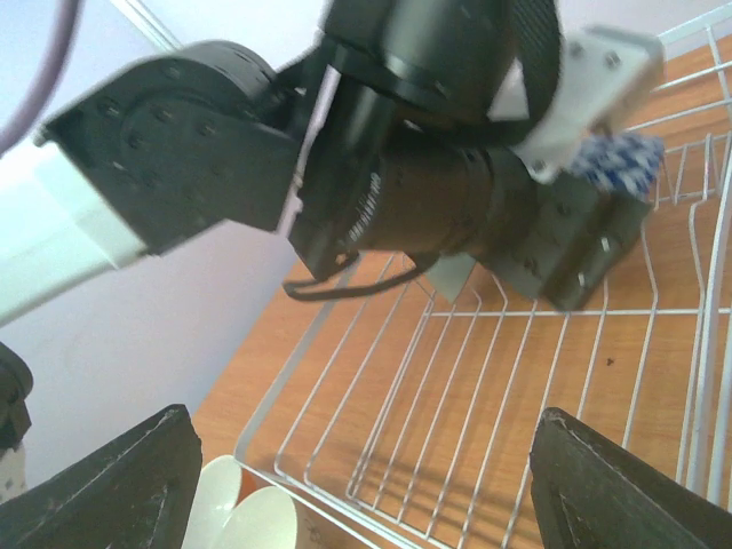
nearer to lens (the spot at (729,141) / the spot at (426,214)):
The spot at (426,214)
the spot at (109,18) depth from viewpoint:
79.7 cm
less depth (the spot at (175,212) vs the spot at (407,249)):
The spot at (175,212)
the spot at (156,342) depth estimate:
79.1 cm
